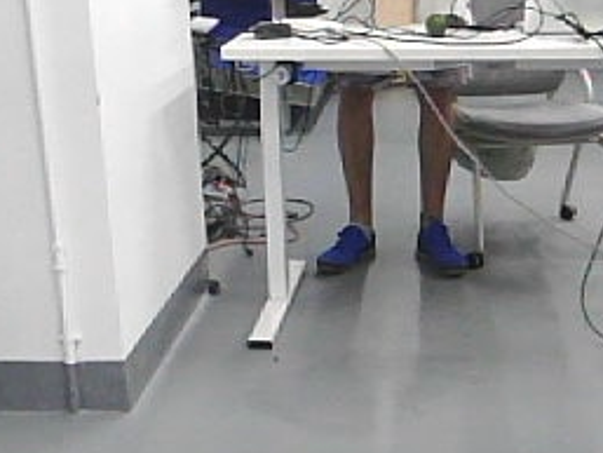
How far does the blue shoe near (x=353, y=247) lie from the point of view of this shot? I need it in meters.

~3.539 m

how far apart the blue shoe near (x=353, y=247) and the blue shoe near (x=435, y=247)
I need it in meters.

~0.253 m

